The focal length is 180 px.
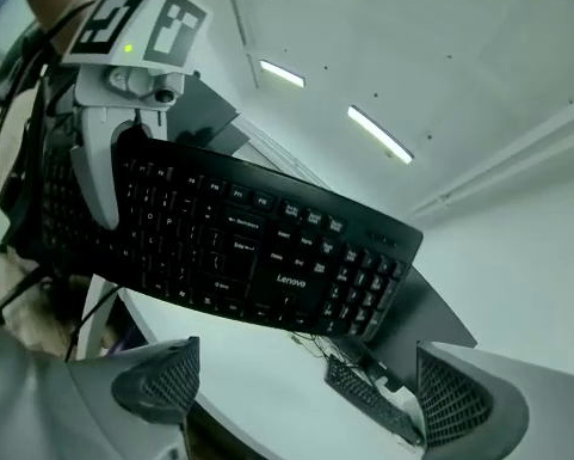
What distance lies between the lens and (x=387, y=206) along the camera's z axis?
298.8cm

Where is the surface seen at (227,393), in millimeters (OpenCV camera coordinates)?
(-94, 236, 198)

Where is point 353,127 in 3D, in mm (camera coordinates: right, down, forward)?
(1208, -1957, 3062)

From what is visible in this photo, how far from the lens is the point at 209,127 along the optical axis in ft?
2.66

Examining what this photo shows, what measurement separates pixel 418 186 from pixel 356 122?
161.2 cm

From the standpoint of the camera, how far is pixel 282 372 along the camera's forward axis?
1.066 feet

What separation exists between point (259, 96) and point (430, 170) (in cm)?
403.9

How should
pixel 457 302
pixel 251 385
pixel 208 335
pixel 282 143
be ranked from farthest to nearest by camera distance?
pixel 282 143
pixel 457 302
pixel 208 335
pixel 251 385

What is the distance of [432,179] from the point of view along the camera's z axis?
7.968 ft

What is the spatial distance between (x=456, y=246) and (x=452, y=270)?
437 millimetres

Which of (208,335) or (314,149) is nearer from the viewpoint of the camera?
(208,335)

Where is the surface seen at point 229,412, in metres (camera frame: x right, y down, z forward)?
(-0.086, 0.247, 0.171)

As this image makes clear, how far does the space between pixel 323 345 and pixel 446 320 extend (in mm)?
514

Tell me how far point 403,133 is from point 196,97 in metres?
2.96

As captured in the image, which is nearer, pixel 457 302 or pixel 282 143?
pixel 457 302

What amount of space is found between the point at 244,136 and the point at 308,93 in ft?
10.79

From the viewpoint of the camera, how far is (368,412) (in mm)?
338

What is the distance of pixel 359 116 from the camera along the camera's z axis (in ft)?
7.54

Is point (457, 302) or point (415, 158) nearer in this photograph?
point (457, 302)

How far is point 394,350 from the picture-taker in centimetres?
52.0

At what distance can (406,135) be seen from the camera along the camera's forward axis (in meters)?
2.42

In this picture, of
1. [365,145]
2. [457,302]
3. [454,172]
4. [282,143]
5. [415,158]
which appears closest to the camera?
[457,302]

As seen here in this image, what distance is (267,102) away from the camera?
3.85 metres
